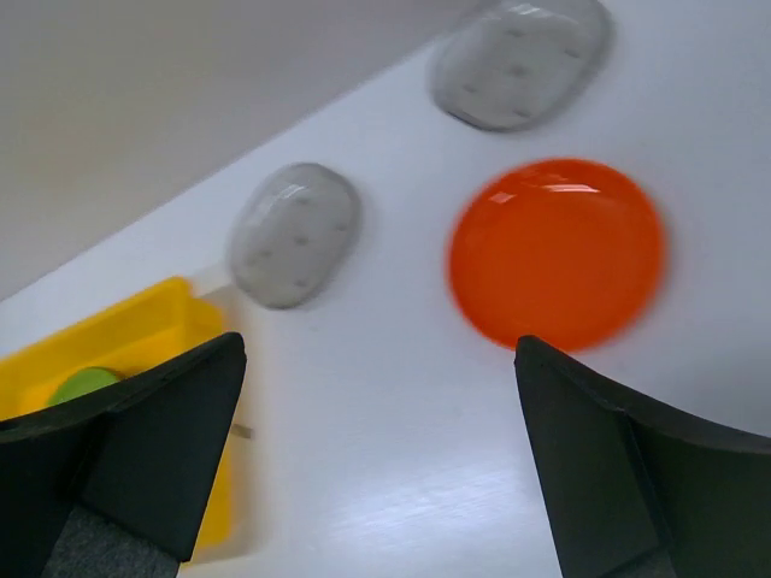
Operator: Left of the end effector or right of it, where's the orange plate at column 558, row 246?
Robot: right
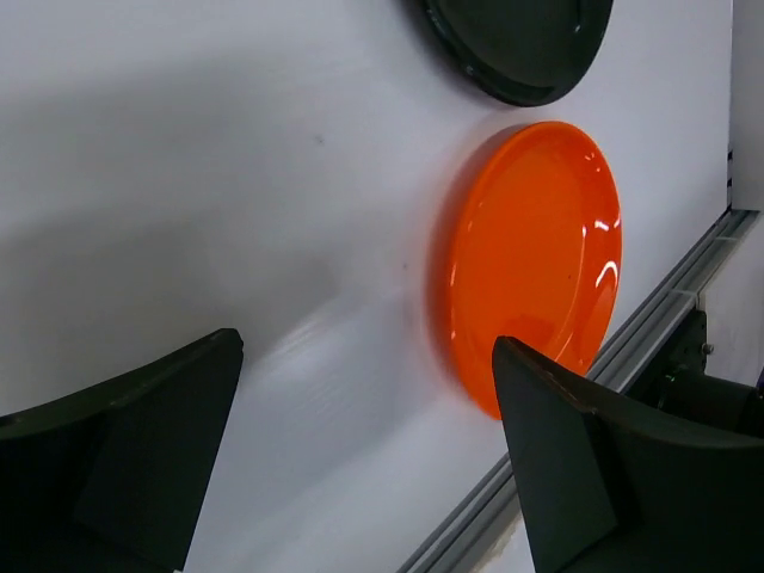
Operator: Left of the end effector or right of it, where's the orange plate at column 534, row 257?
Robot: right
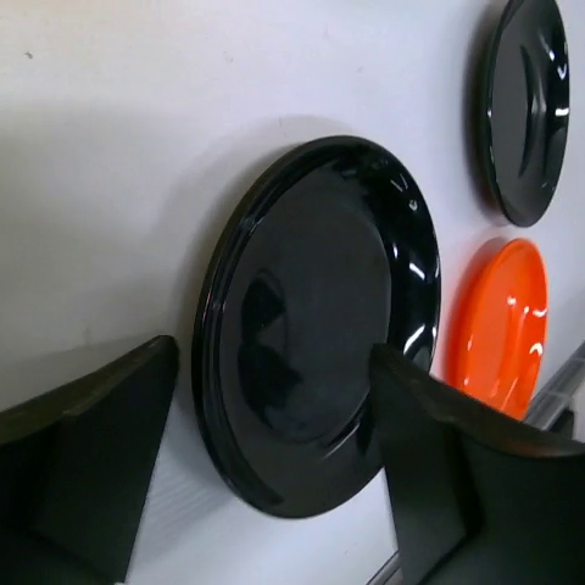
Operator: Left of the end effector or right of it, where's the orange plate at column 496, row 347?
Robot: right
